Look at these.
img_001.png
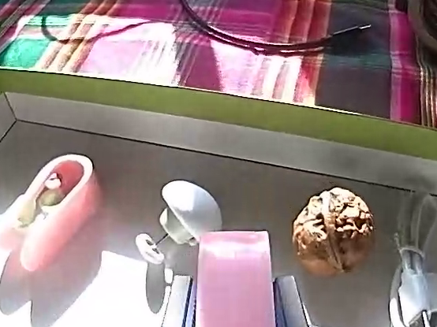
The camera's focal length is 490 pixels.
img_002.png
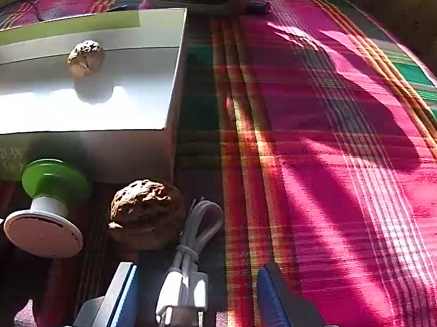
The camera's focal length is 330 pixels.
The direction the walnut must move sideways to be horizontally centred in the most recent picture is right.
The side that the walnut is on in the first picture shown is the right.
